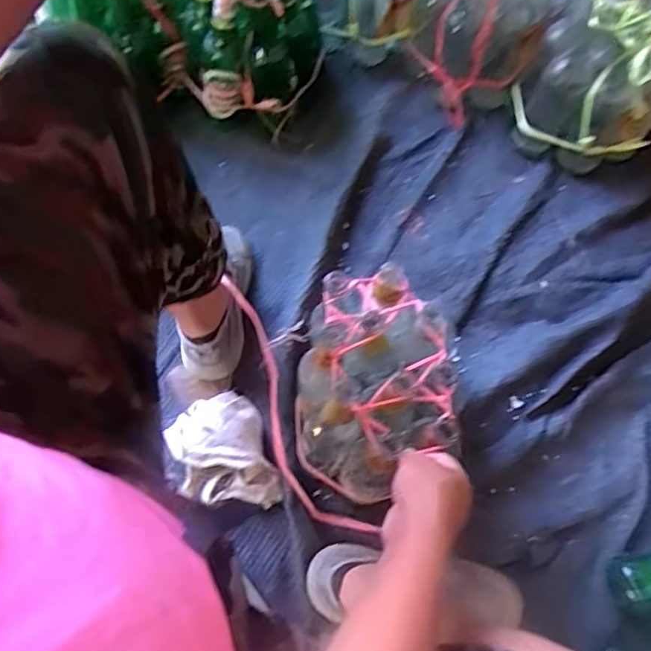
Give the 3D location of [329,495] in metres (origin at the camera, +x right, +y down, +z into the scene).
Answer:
(0.004, 0.234, 0.801)

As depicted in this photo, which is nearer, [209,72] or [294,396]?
[294,396]

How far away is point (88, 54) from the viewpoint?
0.431 m

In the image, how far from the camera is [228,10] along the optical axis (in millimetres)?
859

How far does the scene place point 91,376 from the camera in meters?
0.449

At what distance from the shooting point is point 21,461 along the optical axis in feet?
0.990

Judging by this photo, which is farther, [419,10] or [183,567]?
[419,10]

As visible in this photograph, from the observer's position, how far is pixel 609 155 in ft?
3.269

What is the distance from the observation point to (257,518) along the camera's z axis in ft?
2.648

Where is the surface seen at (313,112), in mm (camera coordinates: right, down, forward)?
(-25, -410, 1116)

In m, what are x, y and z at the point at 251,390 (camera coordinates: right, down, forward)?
(-0.115, 0.099, 0.882)

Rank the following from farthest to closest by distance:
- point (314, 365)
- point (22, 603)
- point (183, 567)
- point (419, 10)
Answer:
point (419, 10) → point (314, 365) → point (183, 567) → point (22, 603)

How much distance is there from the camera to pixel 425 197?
3.255ft

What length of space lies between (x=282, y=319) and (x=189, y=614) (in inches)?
24.62

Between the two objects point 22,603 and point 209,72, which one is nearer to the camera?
point 22,603

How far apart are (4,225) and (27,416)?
13.7 cm

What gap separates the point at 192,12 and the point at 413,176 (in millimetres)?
459

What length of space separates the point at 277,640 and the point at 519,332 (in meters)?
0.624

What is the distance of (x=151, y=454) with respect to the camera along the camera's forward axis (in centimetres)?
49.7

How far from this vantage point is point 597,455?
86.2 cm

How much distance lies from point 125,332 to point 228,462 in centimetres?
36.5

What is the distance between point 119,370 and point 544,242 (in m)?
0.736

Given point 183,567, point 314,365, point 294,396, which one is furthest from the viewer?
point 294,396
